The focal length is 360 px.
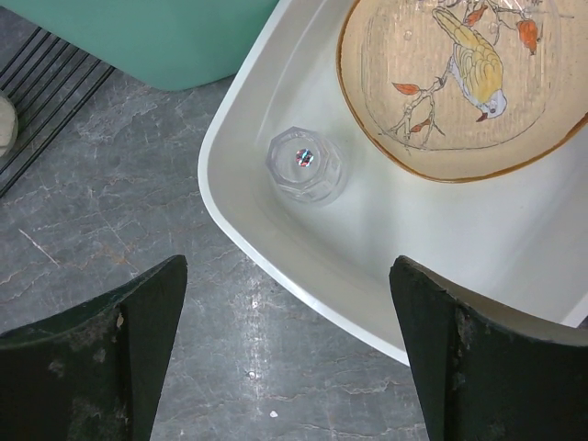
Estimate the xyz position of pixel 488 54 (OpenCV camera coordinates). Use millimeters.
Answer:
(159, -135, 288)

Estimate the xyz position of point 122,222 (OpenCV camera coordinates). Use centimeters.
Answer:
(-17.7, 0.2, 37.2)

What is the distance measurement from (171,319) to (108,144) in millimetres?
311

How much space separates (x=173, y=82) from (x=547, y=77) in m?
0.311

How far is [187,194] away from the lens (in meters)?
0.357

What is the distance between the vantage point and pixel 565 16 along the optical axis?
272mm

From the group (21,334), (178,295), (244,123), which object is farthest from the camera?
(244,123)

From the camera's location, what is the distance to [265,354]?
33.8 centimetres

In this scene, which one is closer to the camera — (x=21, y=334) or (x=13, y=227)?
(x=21, y=334)

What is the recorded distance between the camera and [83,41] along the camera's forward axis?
0.246 meters

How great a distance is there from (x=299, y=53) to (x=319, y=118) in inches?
2.26

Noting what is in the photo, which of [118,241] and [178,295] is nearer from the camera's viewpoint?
[178,295]

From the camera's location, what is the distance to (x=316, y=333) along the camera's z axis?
32.8 cm

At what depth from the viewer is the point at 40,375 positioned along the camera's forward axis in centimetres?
6.3

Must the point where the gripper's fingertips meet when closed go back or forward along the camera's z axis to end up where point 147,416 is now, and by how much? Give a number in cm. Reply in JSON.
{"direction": "back", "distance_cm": 4.1}

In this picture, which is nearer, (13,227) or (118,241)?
(118,241)

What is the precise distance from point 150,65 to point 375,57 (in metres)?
0.187

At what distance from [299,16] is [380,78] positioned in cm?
8.3

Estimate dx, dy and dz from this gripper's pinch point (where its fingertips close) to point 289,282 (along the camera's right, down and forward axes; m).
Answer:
(0.000, 0.025, 0.103)

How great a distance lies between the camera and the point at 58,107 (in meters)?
0.386

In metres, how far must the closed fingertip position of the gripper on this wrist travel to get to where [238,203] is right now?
0.148

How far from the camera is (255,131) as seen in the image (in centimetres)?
30.6

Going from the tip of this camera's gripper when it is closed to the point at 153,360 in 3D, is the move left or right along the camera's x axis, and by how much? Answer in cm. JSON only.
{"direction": "left", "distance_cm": 4.2}

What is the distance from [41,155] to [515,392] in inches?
18.52

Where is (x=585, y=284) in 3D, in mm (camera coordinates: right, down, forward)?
(179, 39, 217)

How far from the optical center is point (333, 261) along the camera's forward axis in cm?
31.9

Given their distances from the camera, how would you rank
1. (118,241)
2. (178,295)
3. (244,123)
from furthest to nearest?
(118,241) → (244,123) → (178,295)
